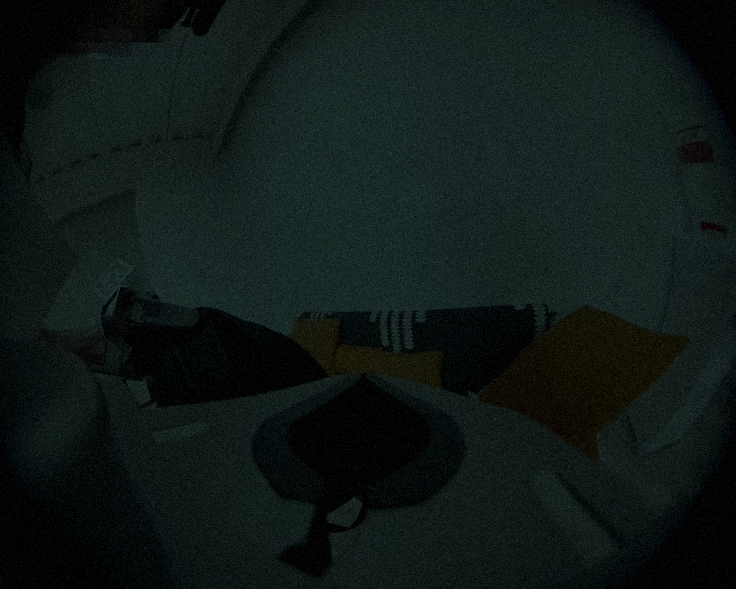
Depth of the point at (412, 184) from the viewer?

The camera is 616mm from the point at (412, 184).

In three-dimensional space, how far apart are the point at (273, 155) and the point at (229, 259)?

It's about 1212mm.

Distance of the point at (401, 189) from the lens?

Around 646mm.

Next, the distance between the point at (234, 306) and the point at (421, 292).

About 1895mm, straight-line.

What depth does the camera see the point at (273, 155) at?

The depth is 1017mm.

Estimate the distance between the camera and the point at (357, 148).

That's 677mm.

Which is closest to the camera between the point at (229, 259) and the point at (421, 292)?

The point at (421, 292) is closer.

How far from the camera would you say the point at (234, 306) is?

It's about 1631mm away.

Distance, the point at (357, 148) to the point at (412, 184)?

332mm or so.

